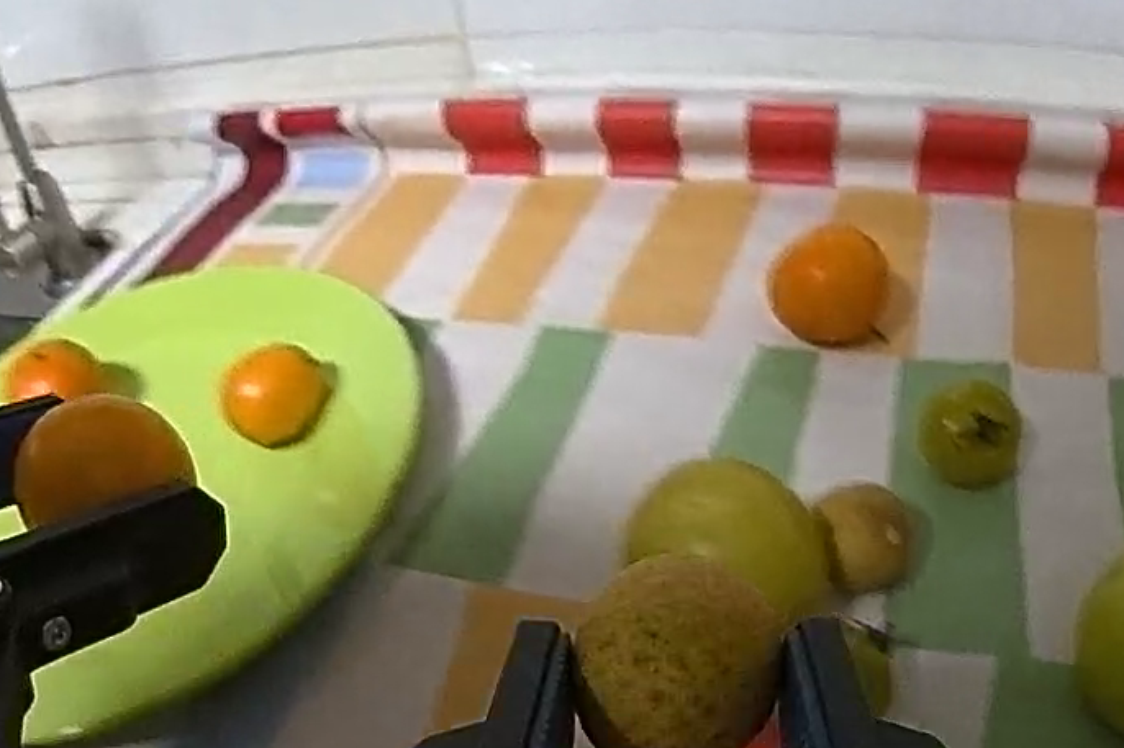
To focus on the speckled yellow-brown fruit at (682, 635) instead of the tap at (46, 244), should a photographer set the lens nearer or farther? Nearer.
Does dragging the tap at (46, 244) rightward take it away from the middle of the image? No.
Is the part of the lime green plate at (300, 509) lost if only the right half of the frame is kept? Yes.
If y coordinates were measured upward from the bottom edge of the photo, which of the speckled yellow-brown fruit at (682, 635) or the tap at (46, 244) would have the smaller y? The speckled yellow-brown fruit.
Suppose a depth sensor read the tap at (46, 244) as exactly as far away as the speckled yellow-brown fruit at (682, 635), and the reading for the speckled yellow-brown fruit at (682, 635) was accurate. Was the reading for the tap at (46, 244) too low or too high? Too low.
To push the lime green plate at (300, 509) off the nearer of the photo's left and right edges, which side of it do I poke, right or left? Right.
